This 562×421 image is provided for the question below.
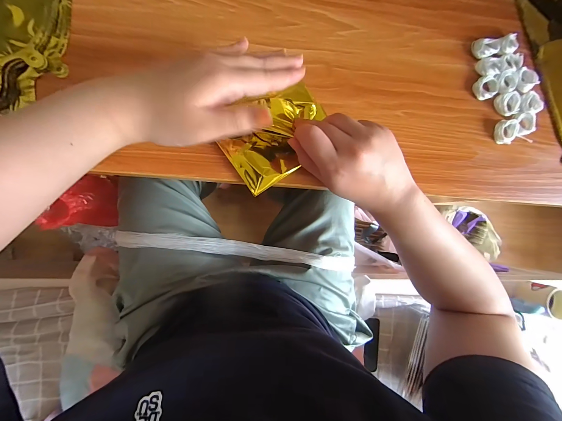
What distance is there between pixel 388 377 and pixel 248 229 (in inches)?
25.20

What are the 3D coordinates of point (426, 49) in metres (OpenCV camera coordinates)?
(0.186, -0.206, 0.311)

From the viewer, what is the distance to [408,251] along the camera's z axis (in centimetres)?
31.2

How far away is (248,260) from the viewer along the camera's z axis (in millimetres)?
557

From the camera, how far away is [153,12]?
10.23 inches

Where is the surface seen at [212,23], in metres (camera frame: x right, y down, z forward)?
(-0.076, -0.207, 0.269)

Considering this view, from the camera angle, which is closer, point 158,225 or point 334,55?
point 334,55

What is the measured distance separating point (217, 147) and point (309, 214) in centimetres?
28.6

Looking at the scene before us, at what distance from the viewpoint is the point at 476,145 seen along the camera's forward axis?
31.7 centimetres

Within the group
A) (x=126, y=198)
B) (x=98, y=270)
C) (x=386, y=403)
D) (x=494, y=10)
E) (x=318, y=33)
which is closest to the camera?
(x=386, y=403)

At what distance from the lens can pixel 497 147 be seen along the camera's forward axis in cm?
32.2

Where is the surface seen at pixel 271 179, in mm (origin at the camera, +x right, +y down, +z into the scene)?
(-10, -35, 274)

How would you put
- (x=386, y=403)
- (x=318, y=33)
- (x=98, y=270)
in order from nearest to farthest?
(x=386, y=403) < (x=318, y=33) < (x=98, y=270)

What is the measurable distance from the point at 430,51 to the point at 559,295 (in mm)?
792

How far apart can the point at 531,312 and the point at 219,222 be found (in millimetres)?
990

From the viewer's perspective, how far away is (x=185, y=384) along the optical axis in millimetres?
230

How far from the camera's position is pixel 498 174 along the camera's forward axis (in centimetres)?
33.7

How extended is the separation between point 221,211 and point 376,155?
812 millimetres

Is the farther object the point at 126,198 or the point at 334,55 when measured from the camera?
the point at 126,198

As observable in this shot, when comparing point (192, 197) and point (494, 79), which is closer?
point (494, 79)

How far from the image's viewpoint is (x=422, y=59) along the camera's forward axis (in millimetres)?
310

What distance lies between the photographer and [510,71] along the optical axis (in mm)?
312

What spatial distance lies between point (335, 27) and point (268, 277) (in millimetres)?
398
